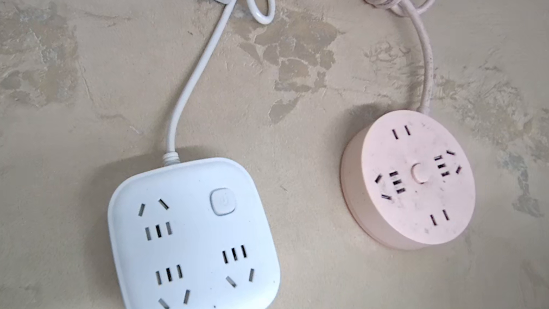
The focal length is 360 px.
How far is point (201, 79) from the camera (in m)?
0.289
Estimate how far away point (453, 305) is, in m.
0.288
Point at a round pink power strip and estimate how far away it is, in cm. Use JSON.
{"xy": [406, 174], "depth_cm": 27.5}
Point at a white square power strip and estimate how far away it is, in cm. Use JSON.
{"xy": [193, 244], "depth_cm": 22.2}
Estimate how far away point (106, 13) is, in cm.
28.5
